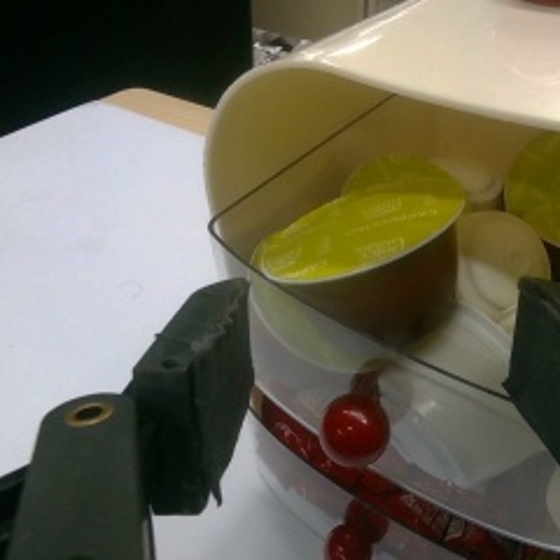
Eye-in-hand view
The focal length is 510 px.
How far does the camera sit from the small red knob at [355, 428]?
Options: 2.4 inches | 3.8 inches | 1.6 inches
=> 3.8 inches
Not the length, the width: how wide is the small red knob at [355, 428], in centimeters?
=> 1.3 centimeters
